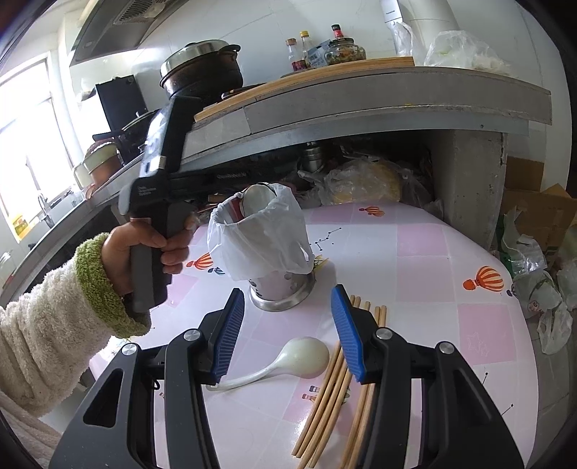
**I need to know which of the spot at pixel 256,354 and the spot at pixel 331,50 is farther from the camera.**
The spot at pixel 331,50.

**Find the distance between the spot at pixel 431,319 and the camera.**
Around 23.9 cm.

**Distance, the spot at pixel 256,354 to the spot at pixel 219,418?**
Around 11.3 cm.

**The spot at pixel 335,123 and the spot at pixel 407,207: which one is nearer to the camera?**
The spot at pixel 335,123.

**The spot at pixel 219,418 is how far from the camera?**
Around 20.8 cm.

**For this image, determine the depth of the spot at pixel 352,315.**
Around 9.6 cm.

